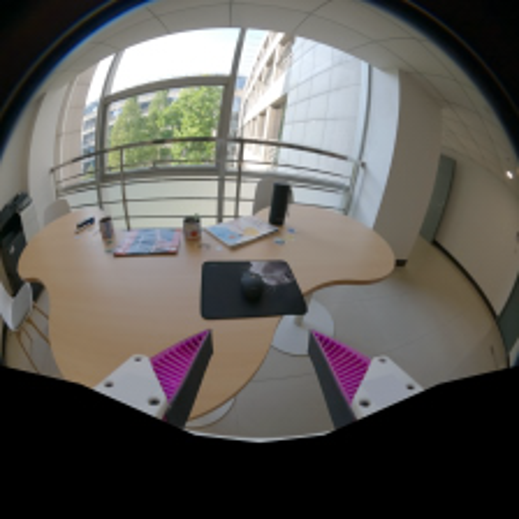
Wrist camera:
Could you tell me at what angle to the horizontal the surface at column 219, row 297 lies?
3°

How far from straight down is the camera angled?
56°

